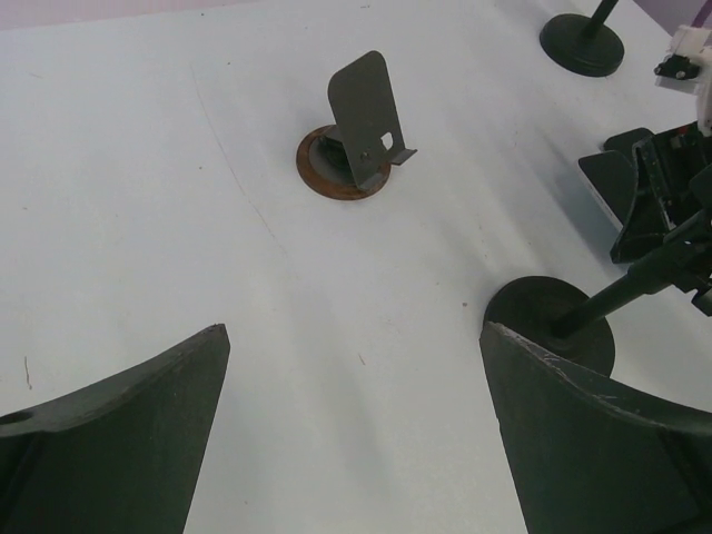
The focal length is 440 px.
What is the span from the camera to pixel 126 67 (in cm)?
45.2

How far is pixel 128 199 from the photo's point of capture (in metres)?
0.380

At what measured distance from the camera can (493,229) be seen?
1.384 ft

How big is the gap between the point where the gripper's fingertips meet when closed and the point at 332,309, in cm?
21.2

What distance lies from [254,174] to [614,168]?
385 mm

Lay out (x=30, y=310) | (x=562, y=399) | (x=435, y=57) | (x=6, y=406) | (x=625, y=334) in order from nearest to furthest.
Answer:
(x=562, y=399) < (x=6, y=406) < (x=30, y=310) < (x=625, y=334) < (x=435, y=57)

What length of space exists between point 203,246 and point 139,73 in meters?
0.225

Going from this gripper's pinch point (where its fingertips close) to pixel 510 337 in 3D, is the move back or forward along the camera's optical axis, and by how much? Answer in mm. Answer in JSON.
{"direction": "back", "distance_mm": 26}

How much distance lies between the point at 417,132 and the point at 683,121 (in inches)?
14.04

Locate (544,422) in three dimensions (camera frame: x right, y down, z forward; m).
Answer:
(0.042, 0.035, 0.099)

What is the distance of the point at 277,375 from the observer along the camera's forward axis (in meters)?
0.329

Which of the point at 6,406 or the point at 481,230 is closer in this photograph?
the point at 6,406

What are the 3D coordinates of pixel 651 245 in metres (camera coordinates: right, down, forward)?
(0.257, -0.022, 0.379)

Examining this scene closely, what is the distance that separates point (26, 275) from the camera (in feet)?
1.104

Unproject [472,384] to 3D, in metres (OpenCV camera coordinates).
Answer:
(0.090, 0.091, 0.347)

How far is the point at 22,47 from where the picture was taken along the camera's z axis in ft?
1.456

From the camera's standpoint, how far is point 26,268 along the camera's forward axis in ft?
1.111

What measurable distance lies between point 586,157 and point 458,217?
177 millimetres

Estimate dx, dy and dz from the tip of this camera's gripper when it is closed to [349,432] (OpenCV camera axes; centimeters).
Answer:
(-0.5, 10.1, 16.8)

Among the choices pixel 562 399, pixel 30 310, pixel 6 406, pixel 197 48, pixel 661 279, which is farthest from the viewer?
pixel 197 48

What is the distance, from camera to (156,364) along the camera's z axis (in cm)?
10.5

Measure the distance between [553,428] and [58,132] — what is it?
47.6 centimetres

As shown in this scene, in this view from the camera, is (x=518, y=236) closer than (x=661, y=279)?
No

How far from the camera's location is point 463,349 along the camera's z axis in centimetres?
35.9

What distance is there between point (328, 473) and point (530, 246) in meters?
0.275

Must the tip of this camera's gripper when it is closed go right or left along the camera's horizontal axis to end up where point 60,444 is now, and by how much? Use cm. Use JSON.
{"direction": "left", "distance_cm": 4.4}

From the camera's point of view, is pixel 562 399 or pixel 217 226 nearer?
pixel 562 399
